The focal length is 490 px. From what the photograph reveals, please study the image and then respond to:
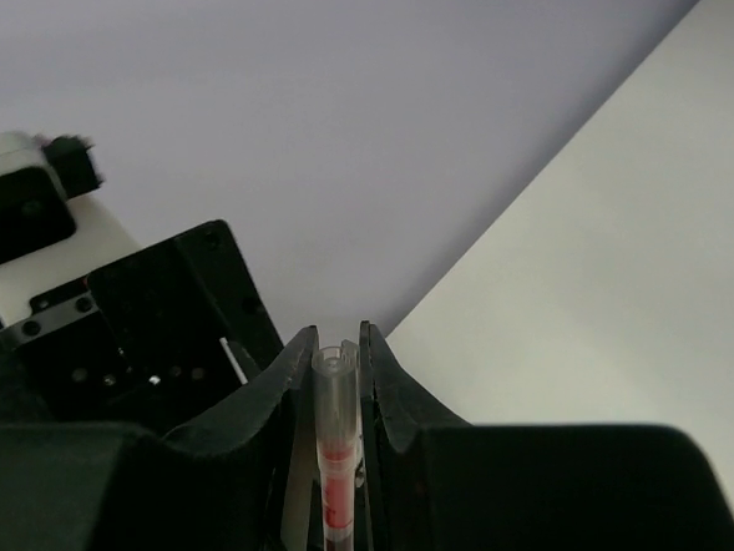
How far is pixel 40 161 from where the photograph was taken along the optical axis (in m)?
0.18

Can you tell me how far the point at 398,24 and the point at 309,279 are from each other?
0.33 m

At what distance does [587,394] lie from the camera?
0.41 meters

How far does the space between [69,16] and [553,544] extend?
59.5 cm

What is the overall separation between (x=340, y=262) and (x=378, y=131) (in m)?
0.18

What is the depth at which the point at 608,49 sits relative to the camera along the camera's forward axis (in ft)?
1.86

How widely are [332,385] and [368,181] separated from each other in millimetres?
500

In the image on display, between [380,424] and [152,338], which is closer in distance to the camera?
[380,424]

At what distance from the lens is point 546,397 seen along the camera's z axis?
443 millimetres

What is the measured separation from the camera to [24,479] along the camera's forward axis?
0.103ft

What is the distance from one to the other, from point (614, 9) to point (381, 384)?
24.26 inches

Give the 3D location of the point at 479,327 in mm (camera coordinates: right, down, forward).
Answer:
(127, 58, 561)

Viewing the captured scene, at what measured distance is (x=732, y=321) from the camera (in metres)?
0.35

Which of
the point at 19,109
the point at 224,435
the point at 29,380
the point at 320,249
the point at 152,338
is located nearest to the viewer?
the point at 224,435

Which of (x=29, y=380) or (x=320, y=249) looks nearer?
(x=29, y=380)

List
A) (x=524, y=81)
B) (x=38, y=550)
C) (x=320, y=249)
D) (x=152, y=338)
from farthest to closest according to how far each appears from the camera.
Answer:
(x=320, y=249) > (x=524, y=81) > (x=152, y=338) > (x=38, y=550)

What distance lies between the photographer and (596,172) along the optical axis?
53.4 centimetres

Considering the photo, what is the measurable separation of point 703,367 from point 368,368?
1.135ft

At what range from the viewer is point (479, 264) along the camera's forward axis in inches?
24.34

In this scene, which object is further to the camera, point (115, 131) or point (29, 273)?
point (115, 131)

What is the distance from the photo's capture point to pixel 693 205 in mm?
422

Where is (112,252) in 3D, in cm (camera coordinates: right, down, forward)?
(-10.8, -1.0, 20.6)

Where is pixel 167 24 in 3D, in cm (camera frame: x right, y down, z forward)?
(-20.1, -25.3, 48.6)
